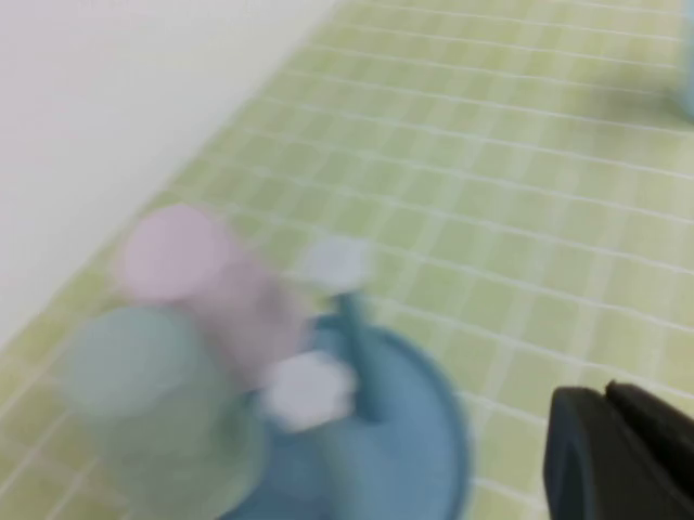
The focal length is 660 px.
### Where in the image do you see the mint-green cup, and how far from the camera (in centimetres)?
column 153, row 402, 26.4 centimetres

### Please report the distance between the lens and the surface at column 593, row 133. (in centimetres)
57.6

